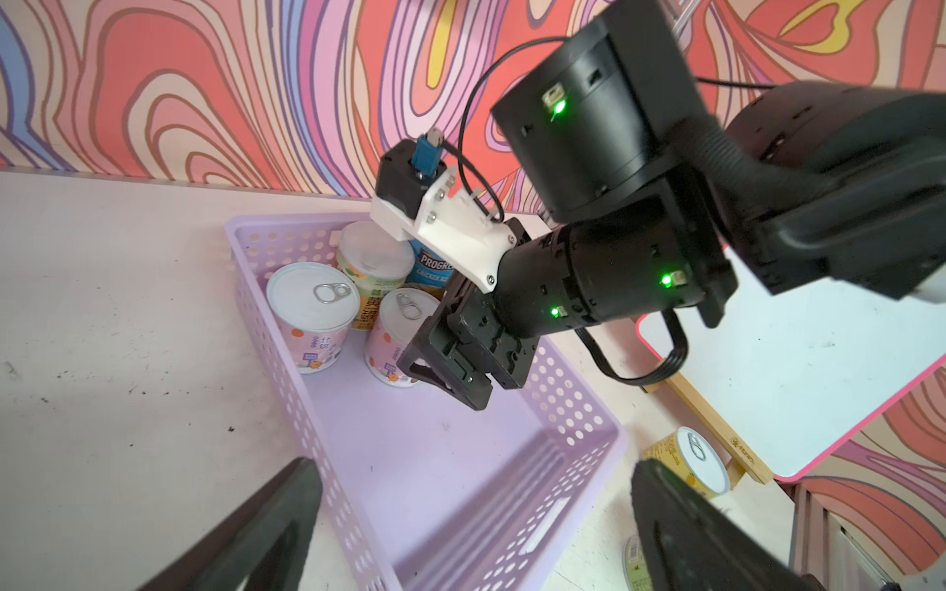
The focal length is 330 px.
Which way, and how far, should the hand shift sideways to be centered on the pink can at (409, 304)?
Maybe 66 mm left.

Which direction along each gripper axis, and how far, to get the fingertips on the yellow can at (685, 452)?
It's 249 mm right, 250 mm down and 205 mm forward.

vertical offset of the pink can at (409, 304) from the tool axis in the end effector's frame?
The up/down move of the end effector in its own frame that lines it up with the pink can at (409, 304) is 76 mm down.

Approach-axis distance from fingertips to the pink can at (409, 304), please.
Around 231 mm to go.

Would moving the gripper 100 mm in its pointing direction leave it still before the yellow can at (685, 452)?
Yes

